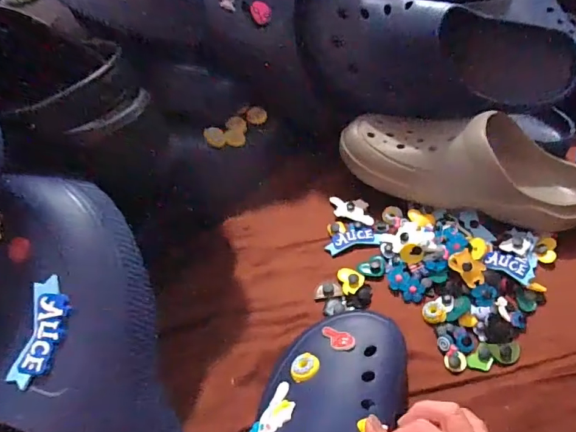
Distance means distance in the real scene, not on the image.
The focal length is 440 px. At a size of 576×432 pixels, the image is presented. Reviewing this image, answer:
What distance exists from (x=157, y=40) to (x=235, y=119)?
0.350 ft

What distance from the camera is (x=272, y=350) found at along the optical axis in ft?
1.405

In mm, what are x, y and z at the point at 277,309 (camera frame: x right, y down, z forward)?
(-9, 97, 457)

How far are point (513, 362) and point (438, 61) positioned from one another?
12.52 inches

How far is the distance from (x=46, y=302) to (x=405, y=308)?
1.003 ft

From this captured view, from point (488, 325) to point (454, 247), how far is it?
89 millimetres

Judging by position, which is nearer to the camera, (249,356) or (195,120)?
(249,356)

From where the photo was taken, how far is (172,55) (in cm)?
47.0

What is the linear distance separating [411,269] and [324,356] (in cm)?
15.3

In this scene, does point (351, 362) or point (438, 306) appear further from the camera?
point (438, 306)

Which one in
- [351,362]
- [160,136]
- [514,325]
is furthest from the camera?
[160,136]

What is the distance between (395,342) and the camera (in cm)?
36.6

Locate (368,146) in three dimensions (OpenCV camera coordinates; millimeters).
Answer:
(91, -76, 497)

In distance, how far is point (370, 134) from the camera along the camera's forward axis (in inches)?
19.74

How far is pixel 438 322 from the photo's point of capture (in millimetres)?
417

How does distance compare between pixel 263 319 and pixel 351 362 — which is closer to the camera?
pixel 351 362

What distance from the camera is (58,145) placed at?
1.369 feet

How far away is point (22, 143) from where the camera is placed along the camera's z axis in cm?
39.3

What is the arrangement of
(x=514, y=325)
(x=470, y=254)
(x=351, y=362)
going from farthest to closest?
(x=470, y=254)
(x=514, y=325)
(x=351, y=362)

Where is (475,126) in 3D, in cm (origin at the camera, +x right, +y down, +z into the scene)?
(19.4, -9.3, 44.6)

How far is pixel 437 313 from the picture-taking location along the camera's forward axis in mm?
420

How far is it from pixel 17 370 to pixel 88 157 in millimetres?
209

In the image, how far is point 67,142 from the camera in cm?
42.0
